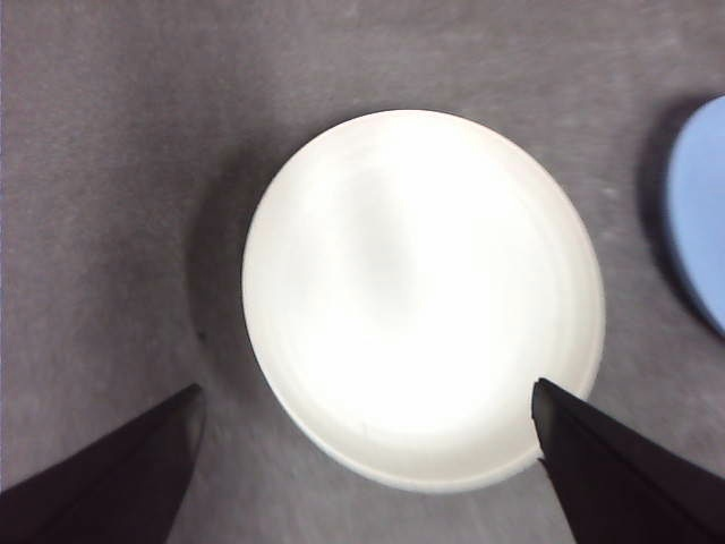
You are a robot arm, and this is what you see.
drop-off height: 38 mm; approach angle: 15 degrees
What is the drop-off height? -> 38 mm
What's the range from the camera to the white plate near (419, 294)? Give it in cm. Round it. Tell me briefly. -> Somewhere near 30 centimetres.
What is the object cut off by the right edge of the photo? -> It is a round blue object that looks like a plate.
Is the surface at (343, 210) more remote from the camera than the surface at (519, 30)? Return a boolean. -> False
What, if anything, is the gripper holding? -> The gripper isn't holding anything.
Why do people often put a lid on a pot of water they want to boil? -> A lid keeps the heat in, so the water boils sooner.
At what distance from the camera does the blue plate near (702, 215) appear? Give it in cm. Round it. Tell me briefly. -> About 35 centimetres from the camera.
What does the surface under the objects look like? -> Dark grey-brown with faint, blurry mottling
